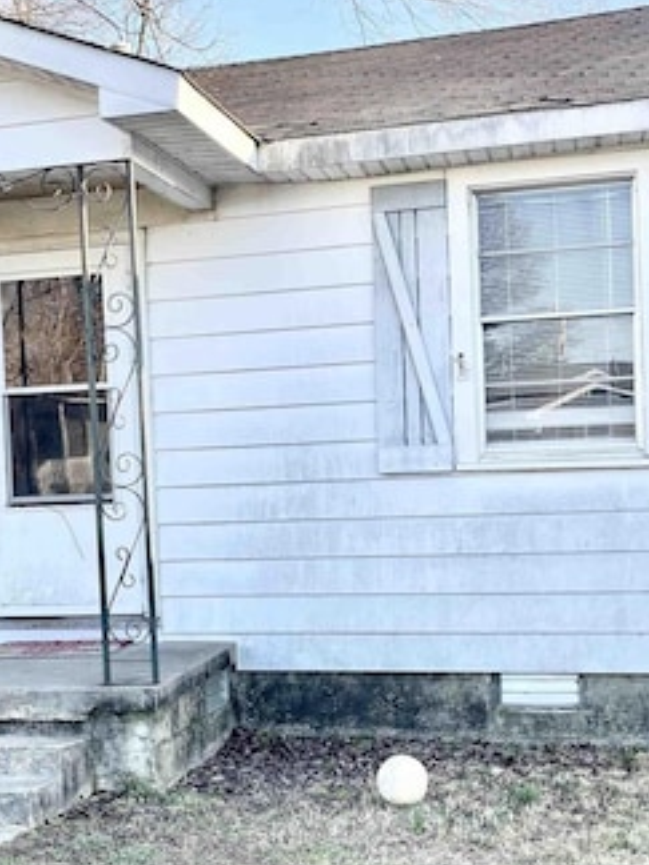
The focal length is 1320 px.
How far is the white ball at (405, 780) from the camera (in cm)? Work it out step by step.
Edges: (374, 780), (429, 780)
Physical span ≈ 21.1 cm
Span in pixels = 429 − 374 = 55 px
Depth = focal length × physical span / span in pixels = 1320 × 21.1 / 55 = 506.4 cm
